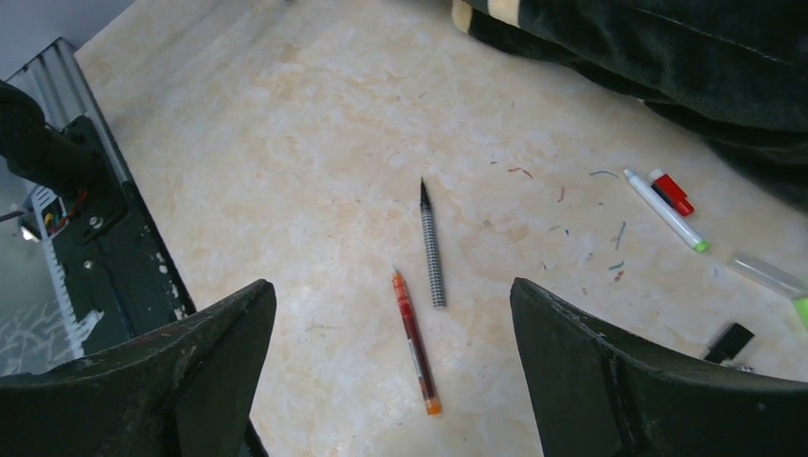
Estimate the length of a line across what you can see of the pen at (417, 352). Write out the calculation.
True size: about 11.7 cm
Edge pixels: (394, 270), (435, 413)
Apparent size = sqrt((435 - 394)^2 + (413 - 270)^2) = 149 px
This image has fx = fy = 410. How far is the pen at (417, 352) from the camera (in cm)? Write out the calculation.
Depth = focal length * true size / apparent size = 410 * 11.7 / 149 = 32.2 cm
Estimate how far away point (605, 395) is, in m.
0.08
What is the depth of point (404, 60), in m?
0.44
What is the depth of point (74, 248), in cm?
47.4
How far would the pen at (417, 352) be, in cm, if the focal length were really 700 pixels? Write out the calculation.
Depth = focal length * true size / apparent size = 700 * 11.7 / 149 = 55.0 cm
